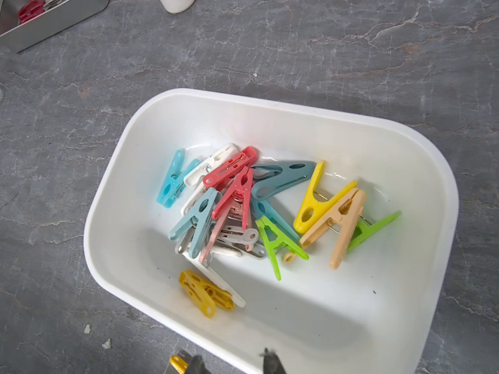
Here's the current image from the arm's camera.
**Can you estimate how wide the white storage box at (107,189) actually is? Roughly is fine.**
163 millimeters wide.

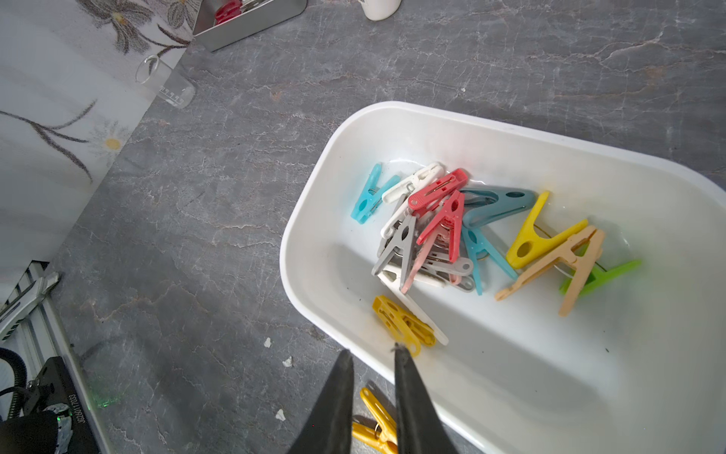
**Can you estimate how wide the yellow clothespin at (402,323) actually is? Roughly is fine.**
23 millimeters wide.

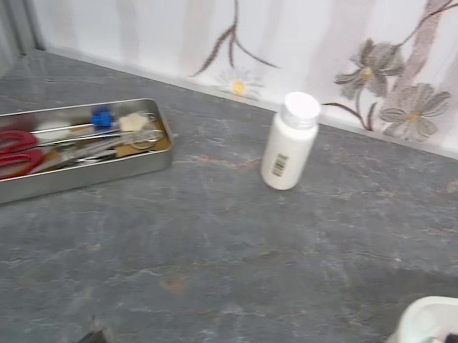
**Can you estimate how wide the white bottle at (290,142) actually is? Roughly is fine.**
48 millimeters wide.

